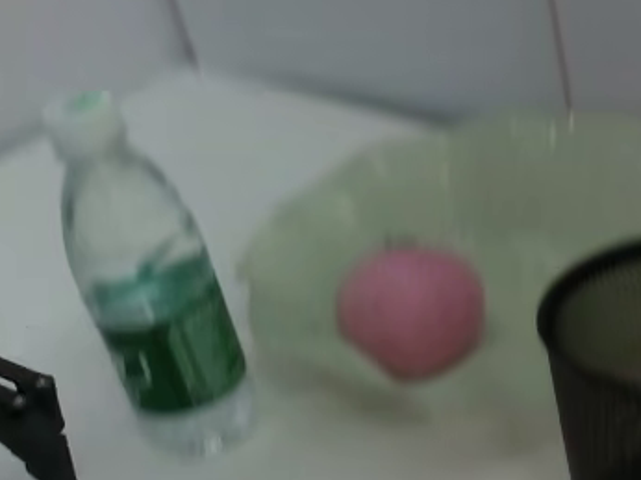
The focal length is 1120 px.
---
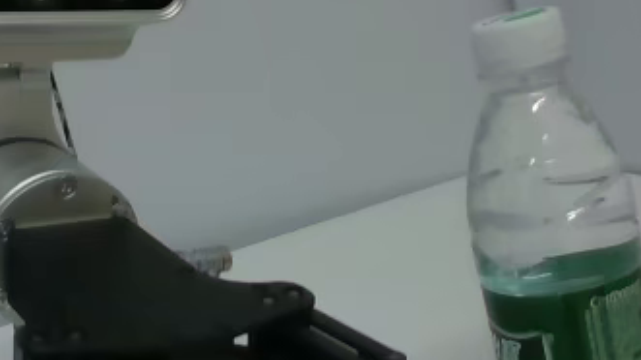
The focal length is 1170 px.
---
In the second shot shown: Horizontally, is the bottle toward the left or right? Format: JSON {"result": "right"}
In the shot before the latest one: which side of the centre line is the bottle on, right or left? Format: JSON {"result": "left"}
